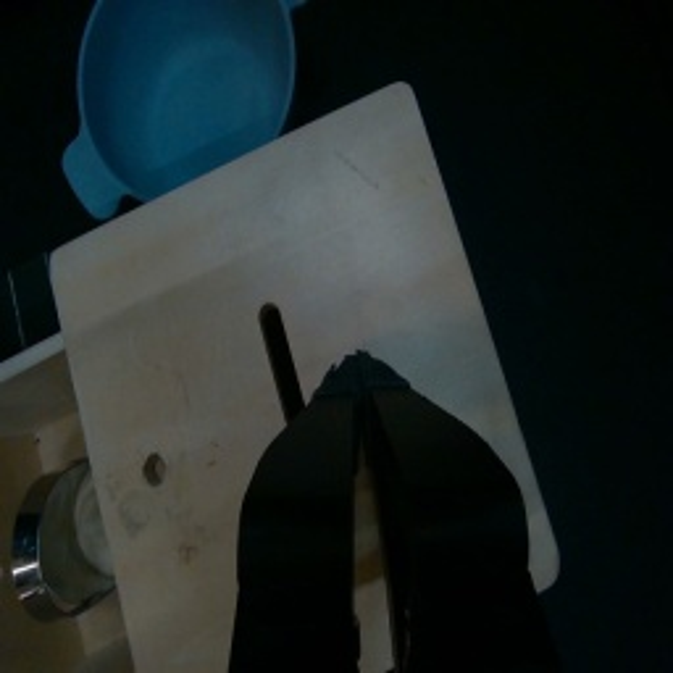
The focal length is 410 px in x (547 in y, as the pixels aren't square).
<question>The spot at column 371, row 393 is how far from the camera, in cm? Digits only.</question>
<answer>11.5</answer>
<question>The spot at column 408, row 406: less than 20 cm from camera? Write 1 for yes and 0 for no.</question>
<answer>1</answer>
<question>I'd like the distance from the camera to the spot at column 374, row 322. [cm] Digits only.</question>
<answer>15.4</answer>
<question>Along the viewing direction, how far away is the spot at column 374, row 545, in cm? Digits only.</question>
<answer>14.8</answer>
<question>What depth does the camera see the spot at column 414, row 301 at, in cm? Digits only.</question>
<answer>15.5</answer>
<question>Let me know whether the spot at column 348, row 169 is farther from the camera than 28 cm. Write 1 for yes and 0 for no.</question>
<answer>0</answer>
